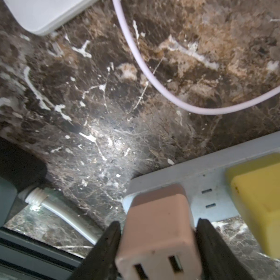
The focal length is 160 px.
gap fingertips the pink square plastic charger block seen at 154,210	1.1cm
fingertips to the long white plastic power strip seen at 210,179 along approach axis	2.8cm
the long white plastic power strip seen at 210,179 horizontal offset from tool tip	right 3.6cm
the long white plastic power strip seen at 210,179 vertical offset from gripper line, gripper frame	up 1.2cm
